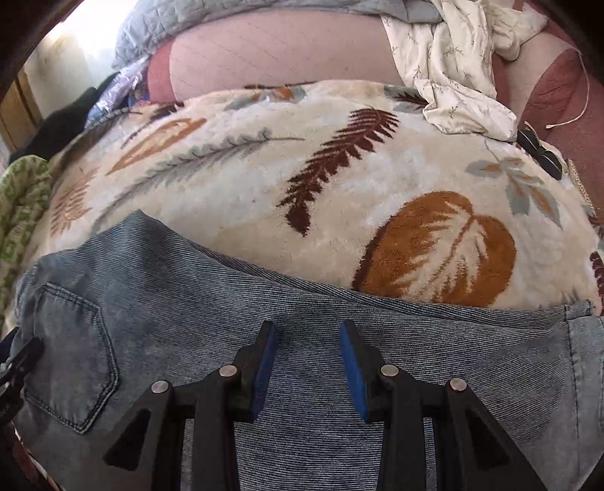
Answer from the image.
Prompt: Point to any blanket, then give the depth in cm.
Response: (339, 181), 18.4 cm

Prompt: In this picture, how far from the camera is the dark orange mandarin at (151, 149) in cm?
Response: I don't see a dark orange mandarin.

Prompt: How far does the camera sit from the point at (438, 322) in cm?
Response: 11.2 cm.

